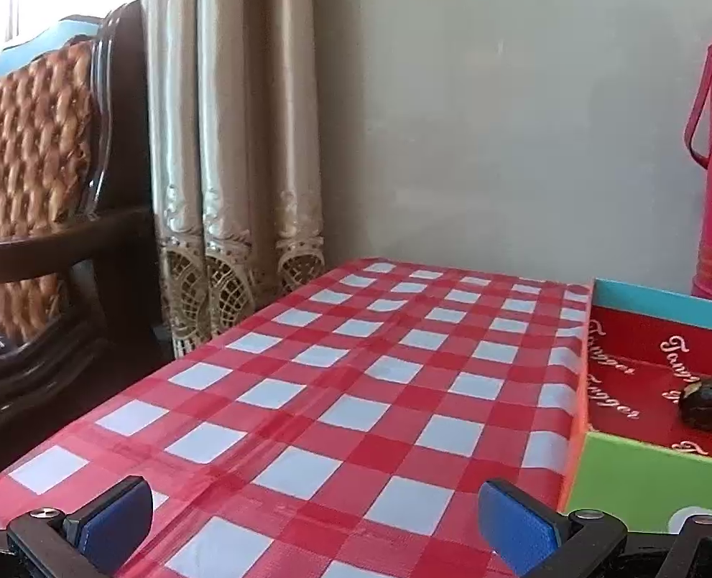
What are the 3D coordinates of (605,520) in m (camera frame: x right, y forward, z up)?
(0.049, 0.089, -0.043)

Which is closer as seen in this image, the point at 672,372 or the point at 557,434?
the point at 557,434

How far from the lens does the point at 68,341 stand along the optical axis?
0.595 metres

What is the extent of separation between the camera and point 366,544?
0.179 meters

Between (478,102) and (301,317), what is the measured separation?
32.8 centimetres

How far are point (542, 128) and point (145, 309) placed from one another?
525 mm

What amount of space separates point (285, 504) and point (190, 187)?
0.439 meters

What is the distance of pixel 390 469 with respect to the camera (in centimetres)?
22.5

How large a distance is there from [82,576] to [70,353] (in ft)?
1.987

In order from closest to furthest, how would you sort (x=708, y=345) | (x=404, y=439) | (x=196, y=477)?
(x=196, y=477) → (x=404, y=439) → (x=708, y=345)

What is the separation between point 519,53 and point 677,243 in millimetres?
264

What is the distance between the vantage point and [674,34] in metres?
0.454

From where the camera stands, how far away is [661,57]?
1.536ft

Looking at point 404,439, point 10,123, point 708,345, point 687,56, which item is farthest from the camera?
point 10,123

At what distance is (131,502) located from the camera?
112 millimetres

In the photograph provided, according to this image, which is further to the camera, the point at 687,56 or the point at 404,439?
the point at 687,56

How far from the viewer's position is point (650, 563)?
0.258ft

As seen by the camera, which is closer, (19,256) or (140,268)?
(19,256)

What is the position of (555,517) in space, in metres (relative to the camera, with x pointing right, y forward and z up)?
(0.042, 0.099, -0.046)

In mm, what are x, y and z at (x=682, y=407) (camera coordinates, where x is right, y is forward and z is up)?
(181, 251, -59)

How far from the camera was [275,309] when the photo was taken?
437 millimetres

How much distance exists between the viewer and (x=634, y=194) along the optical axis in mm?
518

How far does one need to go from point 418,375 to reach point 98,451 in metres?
0.187
